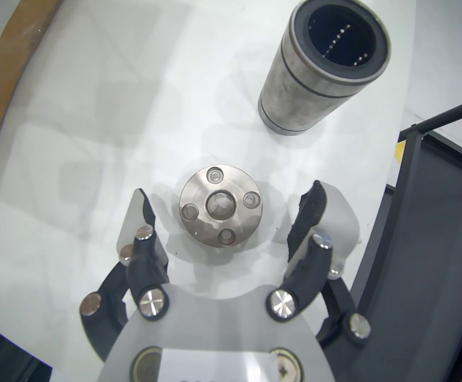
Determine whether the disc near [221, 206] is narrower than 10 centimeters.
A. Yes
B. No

A

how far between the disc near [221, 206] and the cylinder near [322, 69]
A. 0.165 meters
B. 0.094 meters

B

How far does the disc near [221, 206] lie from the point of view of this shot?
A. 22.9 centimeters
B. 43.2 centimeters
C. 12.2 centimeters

C

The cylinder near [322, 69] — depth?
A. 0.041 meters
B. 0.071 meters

B

